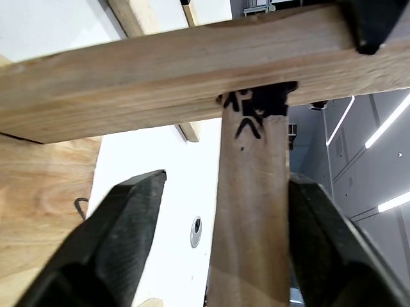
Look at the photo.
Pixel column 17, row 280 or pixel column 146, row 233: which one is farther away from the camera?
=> pixel column 17, row 280
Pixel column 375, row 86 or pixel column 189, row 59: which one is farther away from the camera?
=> pixel column 375, row 86
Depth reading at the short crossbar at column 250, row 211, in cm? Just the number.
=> 7.2
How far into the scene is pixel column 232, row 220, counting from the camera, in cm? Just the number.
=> 7.3
